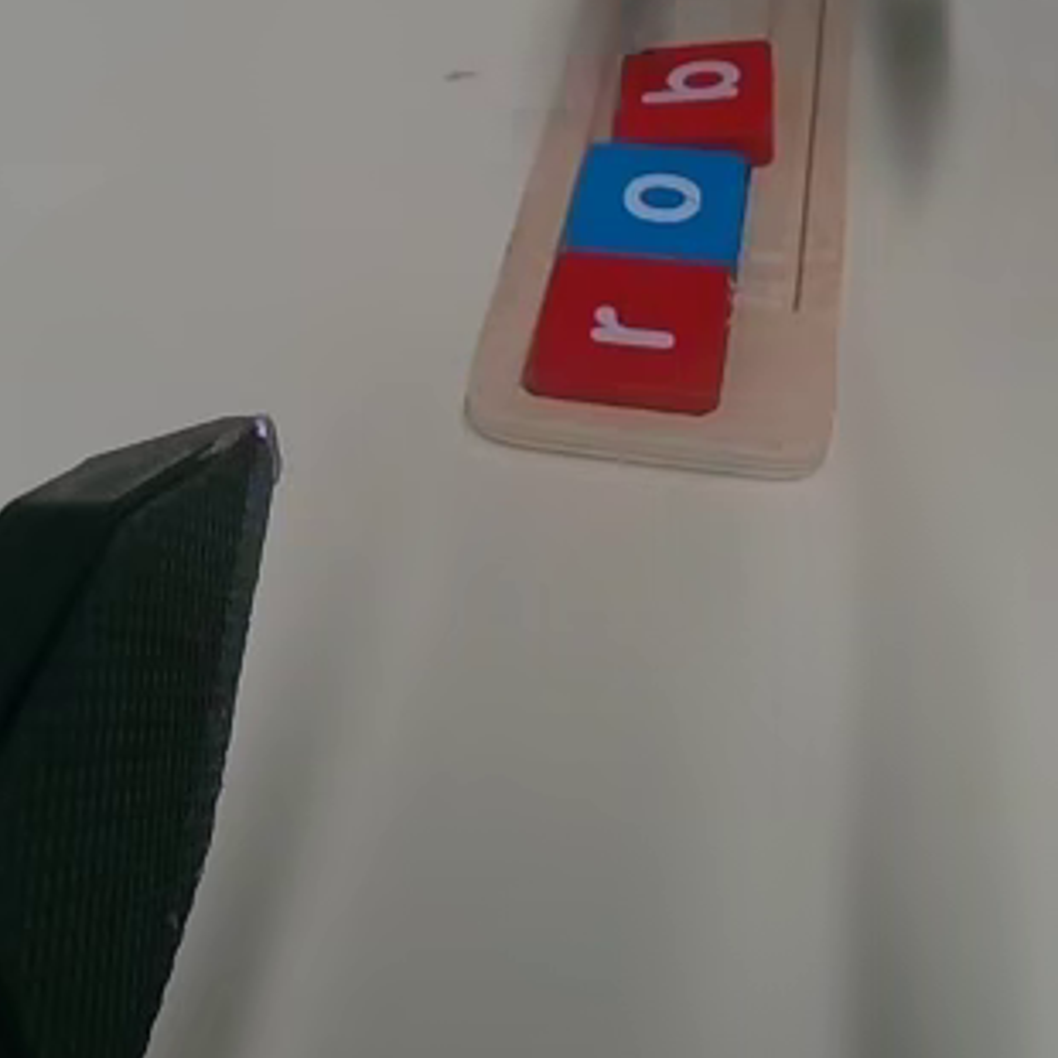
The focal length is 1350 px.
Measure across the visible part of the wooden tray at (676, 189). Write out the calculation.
True size ≈ 6.2 cm
Endpoints: (530, 175), (843, 206)
Apparent size = √((843 − 530)² + (206 − 175)²) = 315 px
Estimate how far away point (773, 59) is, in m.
0.276
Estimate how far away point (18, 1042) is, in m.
0.062
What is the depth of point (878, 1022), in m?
0.164
